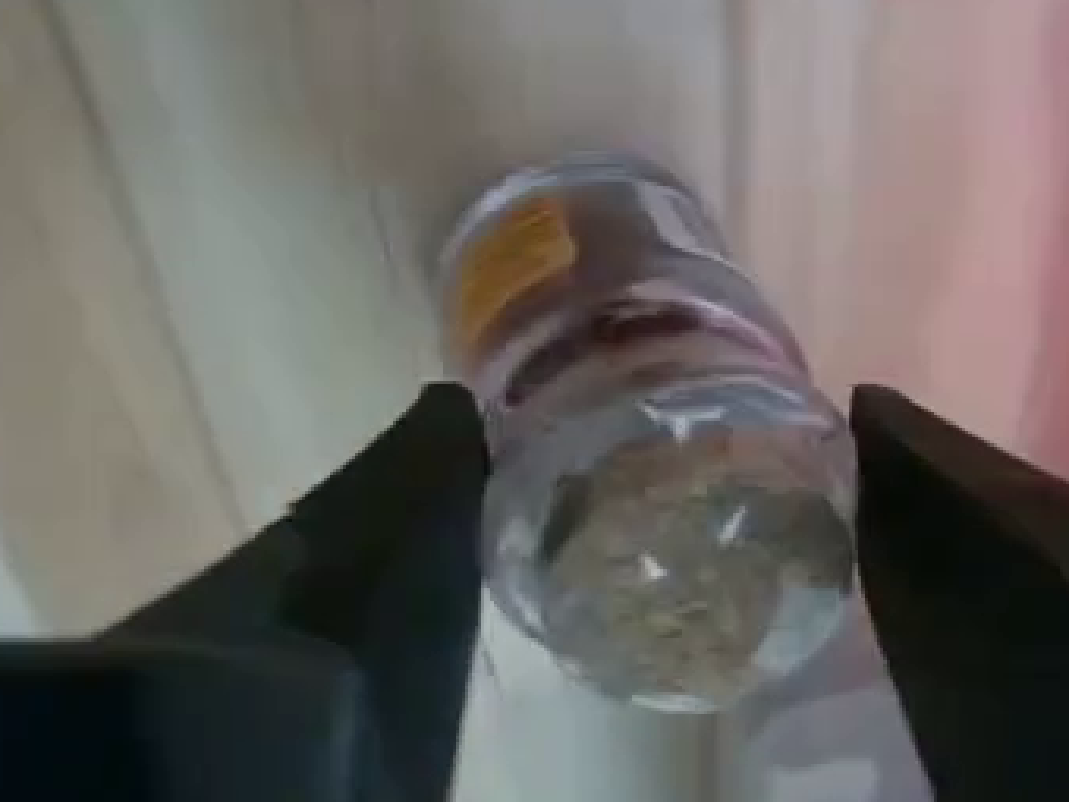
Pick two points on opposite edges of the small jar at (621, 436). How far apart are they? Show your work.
Actual size ≈ 3.2 cm
Edges: (491, 458), (826, 402)
Apparent size = sqrt((826 - 491)^2 + (458 - 402)^2) = 340 px
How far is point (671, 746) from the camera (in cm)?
20.6
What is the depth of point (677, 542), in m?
0.089
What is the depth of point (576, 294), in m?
0.108
